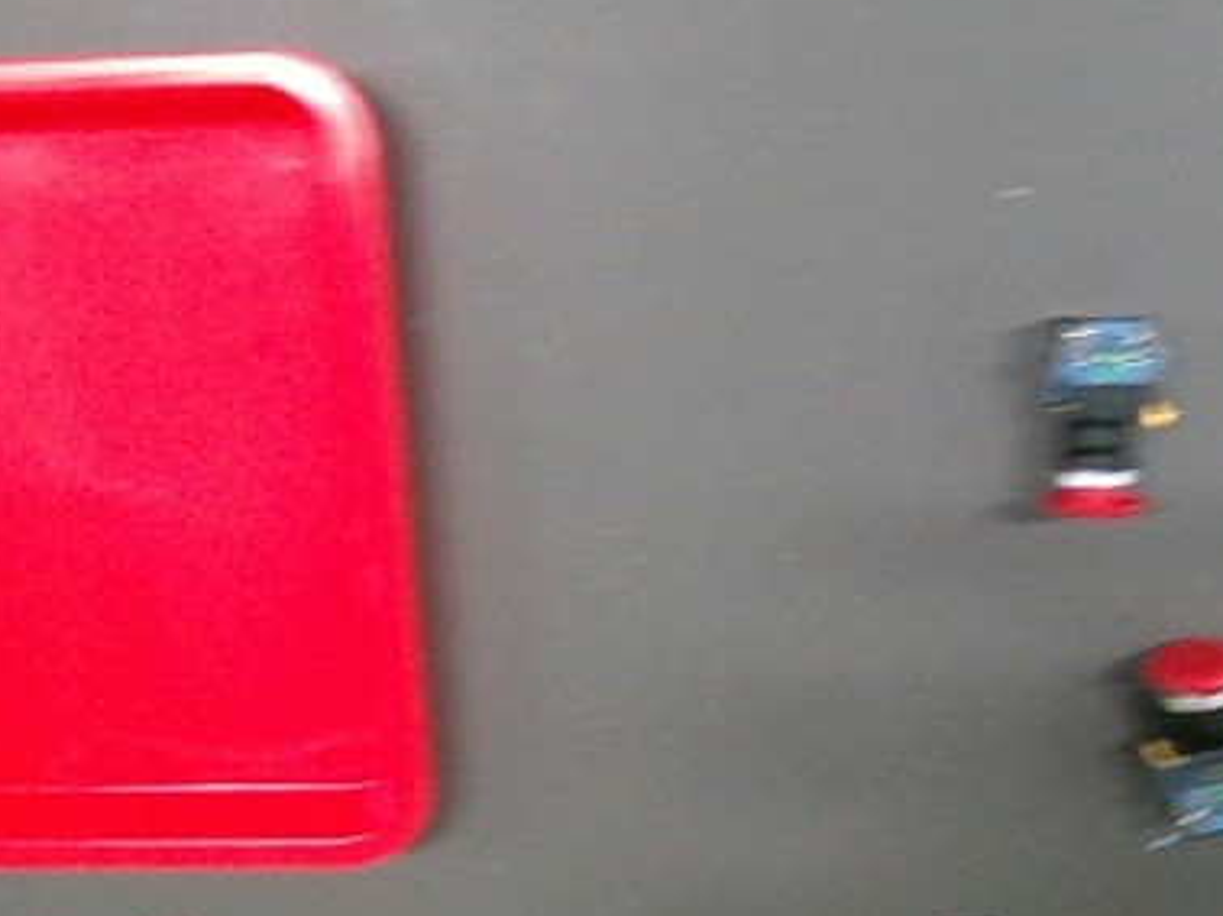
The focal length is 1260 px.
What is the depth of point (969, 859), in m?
0.561
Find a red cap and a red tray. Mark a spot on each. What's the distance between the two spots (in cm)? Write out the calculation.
Red cap: at (1198, 665), depth ≈ 51.4 cm
Red tray: at (53, 315), depth ≈ 51.0 cm
Difference across the image ≈ 49.1 cm
Depth difference = 51.4 − 51.0 = 0.4 cm
Straight-line distance = √(difference across the image² + depth difference²) = √(49.1² + 0.4²) = 49.1 cm
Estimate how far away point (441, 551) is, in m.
0.532
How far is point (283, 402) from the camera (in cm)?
51.5
